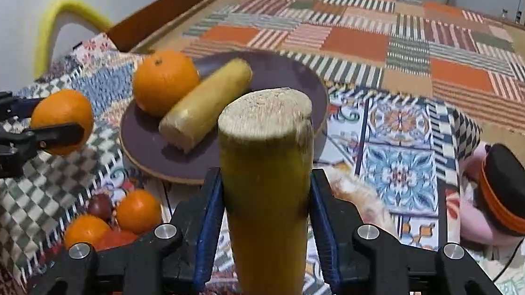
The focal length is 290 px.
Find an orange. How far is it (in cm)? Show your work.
Location: (166, 76)
Endpoints: (136, 103), (187, 56)
Span in pixels = sqrt((187 - 136)^2 + (103 - 56)^2) = 69 px
Real span ≈ 6.5 cm
Distance from the camera = focal length * real span / span in pixels = 290 * 6.5 / 69 = 27.3 cm
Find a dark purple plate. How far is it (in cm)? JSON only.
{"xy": [142, 142], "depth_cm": 24.1}
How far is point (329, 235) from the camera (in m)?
0.078
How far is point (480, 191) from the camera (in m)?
0.330
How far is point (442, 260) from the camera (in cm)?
6.0
